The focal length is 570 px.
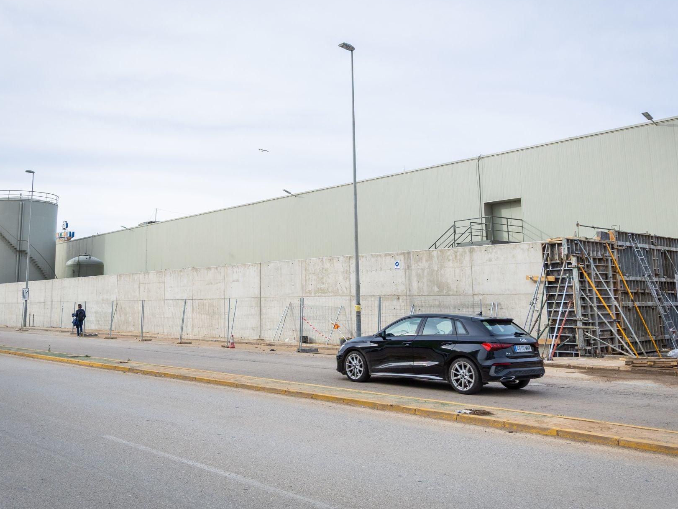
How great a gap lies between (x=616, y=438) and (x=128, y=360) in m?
13.3

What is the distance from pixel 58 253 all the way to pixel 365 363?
58300 mm

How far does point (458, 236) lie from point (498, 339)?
60.7 feet

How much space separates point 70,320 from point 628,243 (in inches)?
1484

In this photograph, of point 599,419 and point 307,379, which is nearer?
point 599,419

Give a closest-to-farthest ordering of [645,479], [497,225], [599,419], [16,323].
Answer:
[645,479] < [599,419] < [497,225] < [16,323]

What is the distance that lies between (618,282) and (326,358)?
33.0 ft

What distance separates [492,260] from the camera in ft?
66.0

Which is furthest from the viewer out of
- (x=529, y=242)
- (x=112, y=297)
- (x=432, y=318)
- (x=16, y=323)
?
(x=16, y=323)

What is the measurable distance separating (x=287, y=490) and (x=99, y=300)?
37149 millimetres

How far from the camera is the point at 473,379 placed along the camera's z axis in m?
10.2

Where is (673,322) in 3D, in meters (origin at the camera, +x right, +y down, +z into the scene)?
(12.17, 2.46, 20.65)

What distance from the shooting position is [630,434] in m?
6.80

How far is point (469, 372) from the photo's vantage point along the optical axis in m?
10.3

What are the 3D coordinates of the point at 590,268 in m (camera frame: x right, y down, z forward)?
(8.06, 0.45, 18.20)

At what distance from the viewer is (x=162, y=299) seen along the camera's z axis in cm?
3367

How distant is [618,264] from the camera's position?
62.7 ft

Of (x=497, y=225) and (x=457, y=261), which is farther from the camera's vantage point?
(x=497, y=225)

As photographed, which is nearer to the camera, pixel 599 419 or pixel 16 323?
pixel 599 419

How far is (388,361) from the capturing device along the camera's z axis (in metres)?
11.4

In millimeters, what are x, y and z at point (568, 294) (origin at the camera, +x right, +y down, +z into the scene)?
(7258, 1279, 18015)

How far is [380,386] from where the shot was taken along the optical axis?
1124 centimetres

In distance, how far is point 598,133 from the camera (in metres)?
24.5
